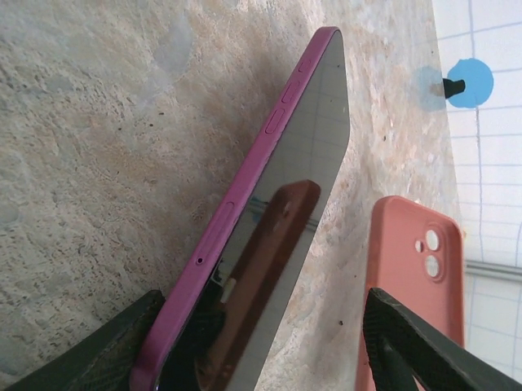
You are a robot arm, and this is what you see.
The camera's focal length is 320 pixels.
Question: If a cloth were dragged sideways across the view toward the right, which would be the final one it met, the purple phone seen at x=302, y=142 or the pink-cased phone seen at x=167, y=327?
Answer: the purple phone

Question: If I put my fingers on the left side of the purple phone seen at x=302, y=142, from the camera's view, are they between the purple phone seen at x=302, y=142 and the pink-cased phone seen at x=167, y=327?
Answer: yes

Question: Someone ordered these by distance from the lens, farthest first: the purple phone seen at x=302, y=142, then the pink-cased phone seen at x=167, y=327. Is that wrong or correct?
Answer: correct

